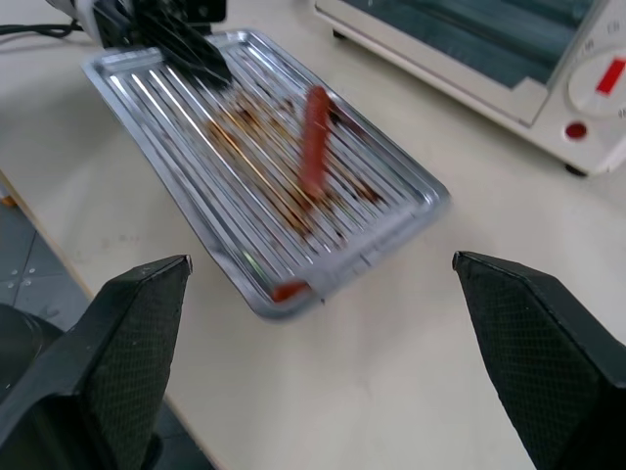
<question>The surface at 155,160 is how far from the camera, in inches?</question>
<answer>about 9.0 inches</answer>
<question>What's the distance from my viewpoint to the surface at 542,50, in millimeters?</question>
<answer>about 278 millimeters</answer>
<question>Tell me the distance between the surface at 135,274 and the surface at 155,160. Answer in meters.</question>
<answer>about 0.164 meters</answer>
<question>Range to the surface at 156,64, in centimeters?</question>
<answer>about 26.9 centimeters</answer>
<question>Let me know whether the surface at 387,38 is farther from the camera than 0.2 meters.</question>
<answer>yep</answer>
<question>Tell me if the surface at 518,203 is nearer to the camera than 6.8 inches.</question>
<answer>nope</answer>
